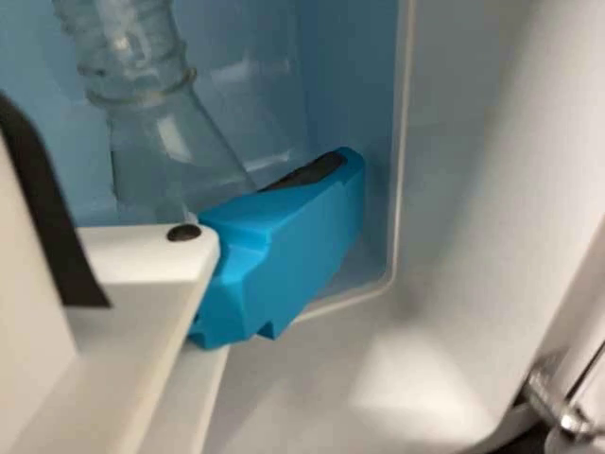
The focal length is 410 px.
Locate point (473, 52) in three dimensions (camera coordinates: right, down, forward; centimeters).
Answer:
(4.1, -4.2, 9.9)

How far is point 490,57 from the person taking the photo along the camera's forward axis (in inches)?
3.75

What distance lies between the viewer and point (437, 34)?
0.108 metres

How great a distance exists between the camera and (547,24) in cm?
8.1

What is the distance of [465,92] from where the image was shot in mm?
105

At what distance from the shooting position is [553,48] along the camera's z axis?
8.1 cm

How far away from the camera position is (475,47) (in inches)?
3.87

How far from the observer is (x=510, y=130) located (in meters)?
0.096

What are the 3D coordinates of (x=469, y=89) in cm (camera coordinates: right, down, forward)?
(4.2, -3.5, 10.4)

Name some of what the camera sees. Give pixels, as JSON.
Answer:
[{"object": "clear glass conical flask", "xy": [133, 85]}]

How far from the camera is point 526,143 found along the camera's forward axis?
0.093m

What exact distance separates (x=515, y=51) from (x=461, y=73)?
1.7 cm
